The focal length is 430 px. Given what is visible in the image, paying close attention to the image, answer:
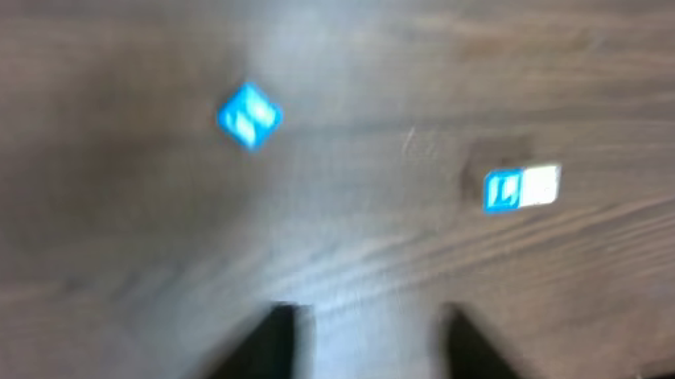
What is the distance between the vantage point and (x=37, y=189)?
0.275 metres

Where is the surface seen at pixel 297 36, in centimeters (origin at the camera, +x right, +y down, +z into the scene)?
(-2.6, -10.1, 28.0)

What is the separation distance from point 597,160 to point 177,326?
364 mm

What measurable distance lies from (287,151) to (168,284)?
12.7 cm

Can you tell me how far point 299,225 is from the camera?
31.8cm

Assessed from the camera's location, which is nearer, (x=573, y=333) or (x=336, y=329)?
(x=336, y=329)

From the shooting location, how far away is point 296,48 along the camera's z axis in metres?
0.282

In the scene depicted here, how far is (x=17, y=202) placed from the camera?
27.5 cm

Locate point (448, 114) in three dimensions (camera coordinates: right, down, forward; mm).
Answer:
(83, -57, 317)

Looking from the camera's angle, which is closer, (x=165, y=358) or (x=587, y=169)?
(x=165, y=358)

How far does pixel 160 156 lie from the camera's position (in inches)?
11.21

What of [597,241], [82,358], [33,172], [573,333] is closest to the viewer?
[33,172]

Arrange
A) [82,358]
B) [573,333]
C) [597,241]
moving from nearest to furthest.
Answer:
[82,358], [597,241], [573,333]

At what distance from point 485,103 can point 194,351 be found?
288 mm

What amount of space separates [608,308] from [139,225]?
42.1 cm

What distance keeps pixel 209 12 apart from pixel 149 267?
6.92 inches

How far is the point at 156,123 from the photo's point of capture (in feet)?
0.913

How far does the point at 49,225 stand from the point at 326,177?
0.183m

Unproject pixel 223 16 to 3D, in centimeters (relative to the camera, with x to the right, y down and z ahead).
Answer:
(-7.1, -10.9, 26.8)

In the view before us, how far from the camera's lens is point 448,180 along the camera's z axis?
0.333 metres

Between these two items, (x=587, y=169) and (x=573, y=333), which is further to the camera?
(x=573, y=333)

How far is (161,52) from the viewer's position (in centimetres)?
26.7

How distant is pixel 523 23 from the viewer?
31.0 centimetres
